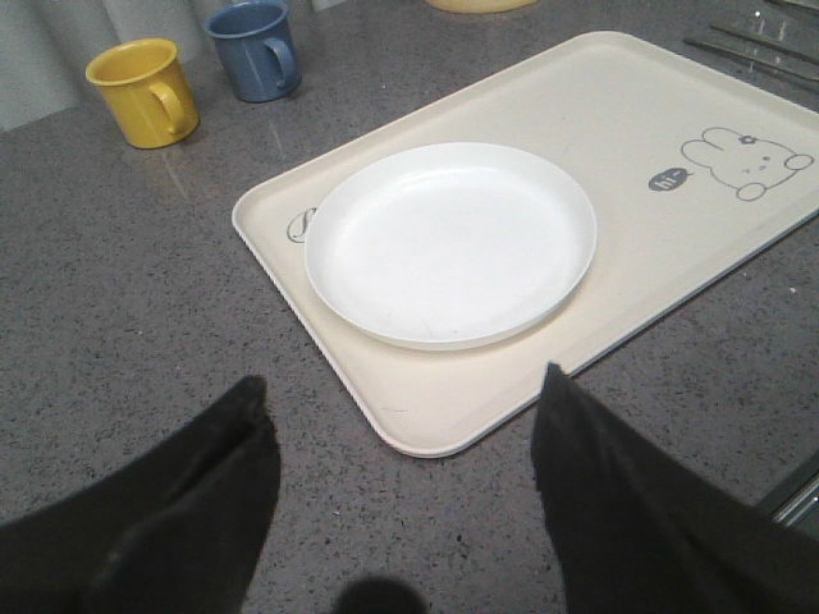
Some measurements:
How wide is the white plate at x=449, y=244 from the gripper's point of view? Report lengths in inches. 7.1 inches.
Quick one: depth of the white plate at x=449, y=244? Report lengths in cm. 41.0 centimetres.
